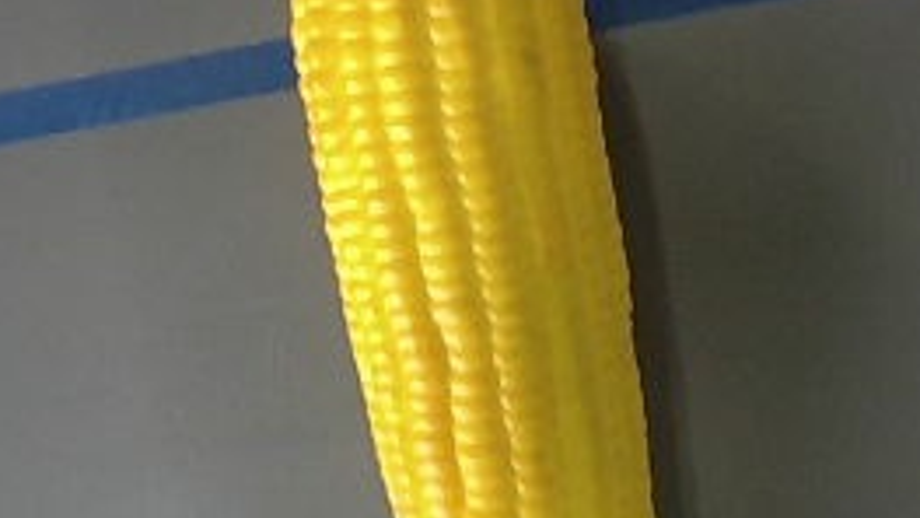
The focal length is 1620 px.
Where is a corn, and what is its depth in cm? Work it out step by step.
Location: (442, 50)
Edge pixels: (377, 440), (639, 394)
Size in the image = √((639 - 377)² + (440 - 394)²) = 266 px
True size ≈ 4.7 cm
Depth = focal length × true size / size in the image = 1620 × 4.7 / 266 = 28.6 cm
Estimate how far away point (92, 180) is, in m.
0.312
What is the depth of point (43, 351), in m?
0.315
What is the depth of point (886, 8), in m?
0.303
